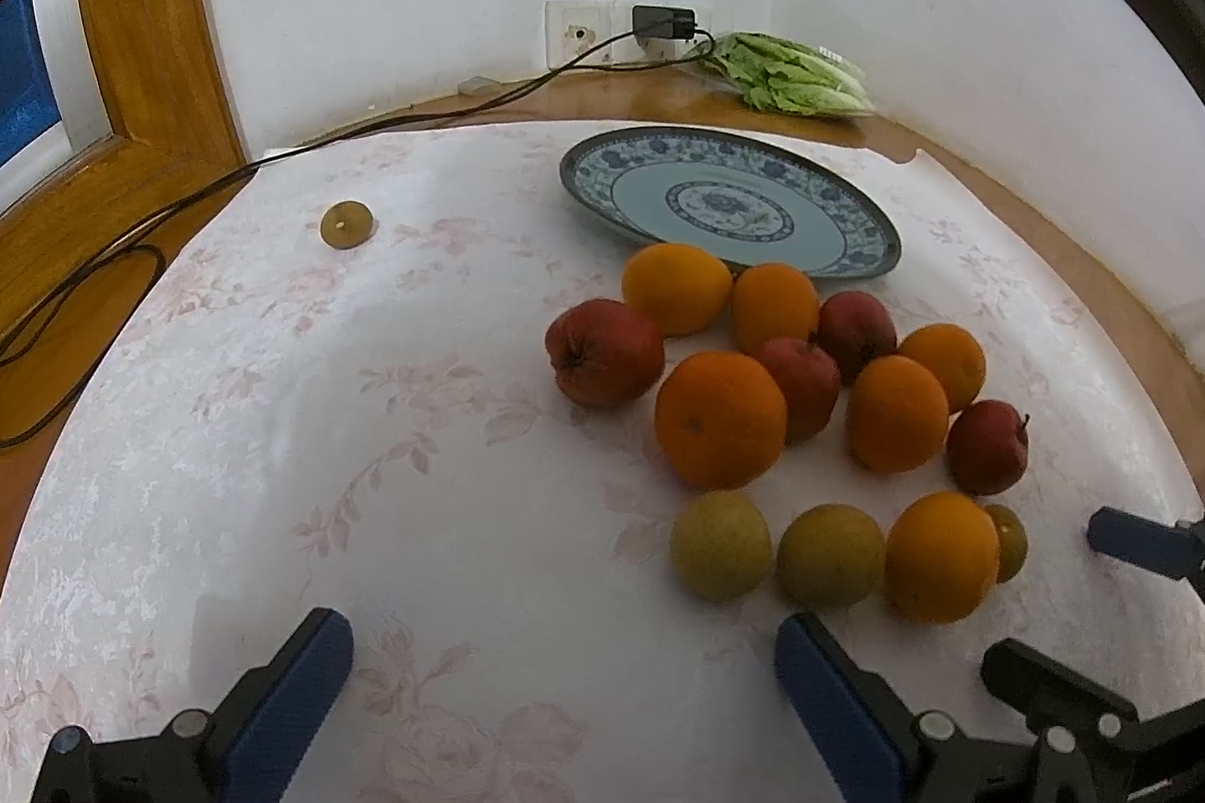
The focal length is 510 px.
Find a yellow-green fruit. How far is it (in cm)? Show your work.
Location: (719, 536)
Opposite edges: (675, 569), (766, 523)
Apparent span = sqrt((766 - 675)**2 + (569 - 523)**2) = 102 px
Real span ~ 2.3 cm
Distance from the camera = focal length * real span / apparent span = 510 * 2.3 / 102 = 11.5 cm
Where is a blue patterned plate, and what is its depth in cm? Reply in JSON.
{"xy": [743, 199], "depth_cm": 23.5}
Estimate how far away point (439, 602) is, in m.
0.118
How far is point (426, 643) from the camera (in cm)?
11.2
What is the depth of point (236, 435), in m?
0.148
